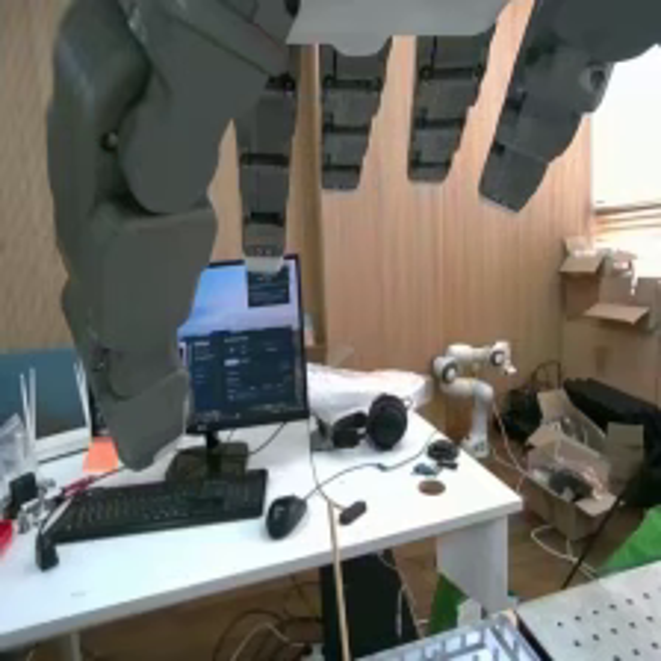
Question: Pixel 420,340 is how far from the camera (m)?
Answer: Roughly 2.84 m from the viewpoint.

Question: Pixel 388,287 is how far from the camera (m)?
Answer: Roughly 2.76 m from the viewpoint.

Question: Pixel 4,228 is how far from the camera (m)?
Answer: Roughly 2.32 m from the viewpoint.

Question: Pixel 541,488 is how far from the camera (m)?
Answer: Roughly 2.15 m from the viewpoint.

